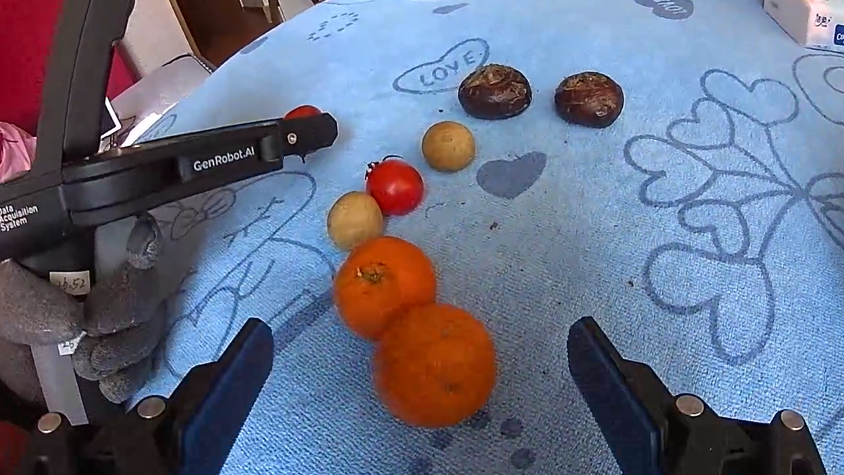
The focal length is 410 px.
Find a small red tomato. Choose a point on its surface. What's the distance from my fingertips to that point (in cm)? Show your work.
Where the fingertips would meet: pixel (420, 325), depth ~ 12.9 cm
Small red tomato: pixel (396, 187), depth ~ 18.8 cm
Ahead = object depth - fingertip depth = 18.8 - 12.9 = 5.9 cm
Right of the fingertips ~ -1.0 cm
Down from the fingertips ~ -4.8 cm
Distance = sqrt(ahead**2 + right**2 + down**2) = sqrt(5.9**2 + (-1.0)**2 + (-4.8)**2) = 7.7 cm
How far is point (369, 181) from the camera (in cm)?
19.4
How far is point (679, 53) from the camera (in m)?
0.23
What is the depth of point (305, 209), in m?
0.22
